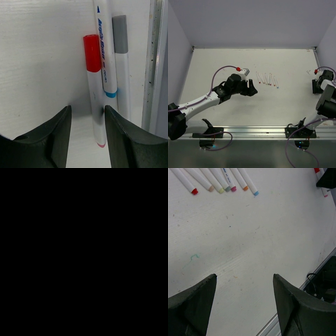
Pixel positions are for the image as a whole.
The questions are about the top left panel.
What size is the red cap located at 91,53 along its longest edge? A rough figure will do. 3 centimeters
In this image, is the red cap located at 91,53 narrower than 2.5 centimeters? yes
